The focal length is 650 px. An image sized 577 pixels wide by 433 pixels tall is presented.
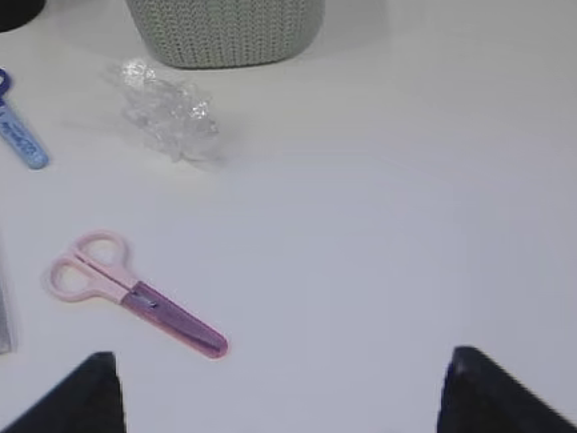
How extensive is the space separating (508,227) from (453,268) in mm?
49

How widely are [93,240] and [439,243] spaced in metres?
0.217

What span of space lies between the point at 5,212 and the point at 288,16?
24.0 cm

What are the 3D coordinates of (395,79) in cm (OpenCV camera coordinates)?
(8.2, -10.5, 50.4)

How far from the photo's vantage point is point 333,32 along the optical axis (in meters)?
0.541

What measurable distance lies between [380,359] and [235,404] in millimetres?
83

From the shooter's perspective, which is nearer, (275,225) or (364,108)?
(275,225)

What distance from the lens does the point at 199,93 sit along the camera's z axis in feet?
1.454

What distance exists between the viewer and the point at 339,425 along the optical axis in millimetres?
336

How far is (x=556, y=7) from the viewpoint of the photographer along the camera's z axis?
55.4 centimetres

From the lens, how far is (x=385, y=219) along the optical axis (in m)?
0.420

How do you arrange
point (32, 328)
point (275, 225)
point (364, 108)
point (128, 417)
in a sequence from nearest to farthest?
point (128, 417), point (32, 328), point (275, 225), point (364, 108)

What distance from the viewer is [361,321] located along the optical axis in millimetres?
374

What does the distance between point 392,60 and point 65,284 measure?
0.976ft

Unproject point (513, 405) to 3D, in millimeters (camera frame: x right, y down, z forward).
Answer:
(32, 27, 94)

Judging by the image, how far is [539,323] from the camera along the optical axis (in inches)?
14.59

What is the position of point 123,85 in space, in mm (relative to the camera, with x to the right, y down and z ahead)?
(-112, -89, 447)

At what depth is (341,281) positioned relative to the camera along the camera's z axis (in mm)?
391

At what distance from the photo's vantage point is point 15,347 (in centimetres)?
36.9

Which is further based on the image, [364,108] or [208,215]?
[364,108]

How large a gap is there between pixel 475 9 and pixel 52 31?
0.352 meters

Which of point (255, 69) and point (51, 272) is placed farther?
point (255, 69)

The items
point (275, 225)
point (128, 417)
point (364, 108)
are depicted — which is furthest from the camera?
point (364, 108)
